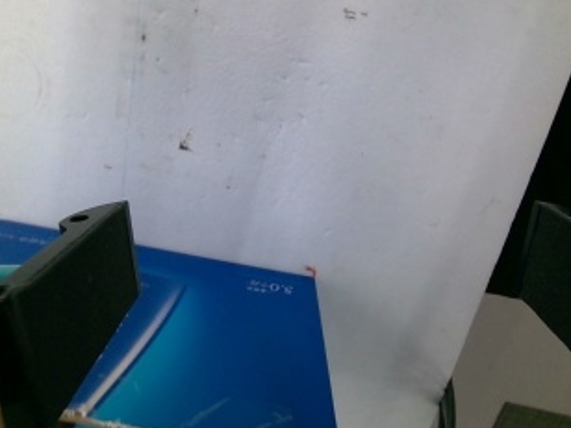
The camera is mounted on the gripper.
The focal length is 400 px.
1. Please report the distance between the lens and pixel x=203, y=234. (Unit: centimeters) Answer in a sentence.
That's 31.2 centimeters.
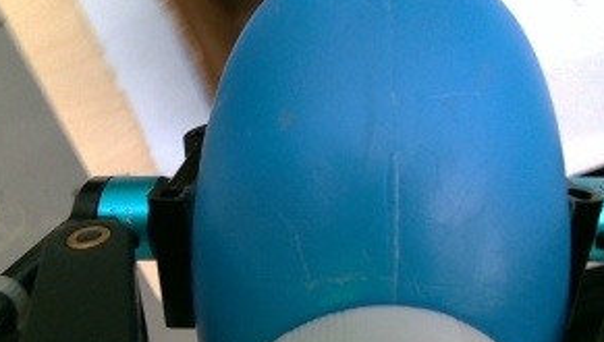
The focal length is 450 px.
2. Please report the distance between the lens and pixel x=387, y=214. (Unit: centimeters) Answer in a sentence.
That's 6.6 centimeters.
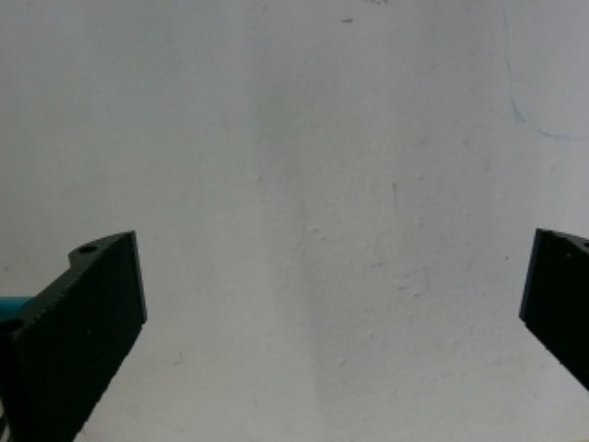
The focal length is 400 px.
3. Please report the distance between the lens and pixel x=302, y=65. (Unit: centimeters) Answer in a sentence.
That's 19.8 centimeters.
